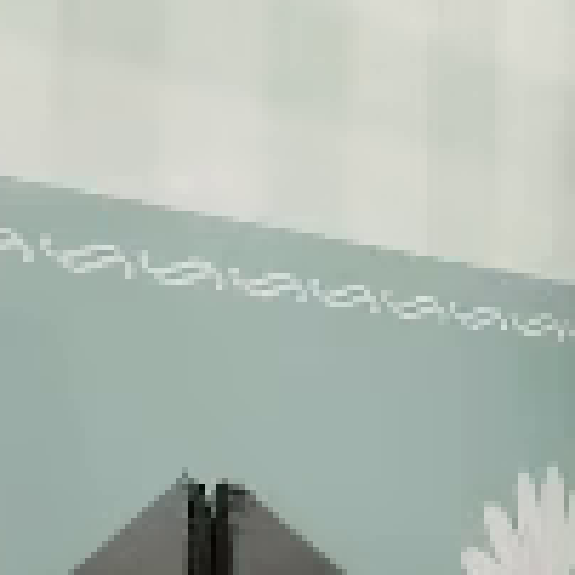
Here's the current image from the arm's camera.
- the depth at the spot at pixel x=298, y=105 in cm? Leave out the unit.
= 44.8
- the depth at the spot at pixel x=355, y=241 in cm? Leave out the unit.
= 46.1
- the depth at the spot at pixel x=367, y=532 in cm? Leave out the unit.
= 45.6
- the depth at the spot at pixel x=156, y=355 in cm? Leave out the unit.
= 40.3
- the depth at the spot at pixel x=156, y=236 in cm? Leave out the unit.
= 40.6
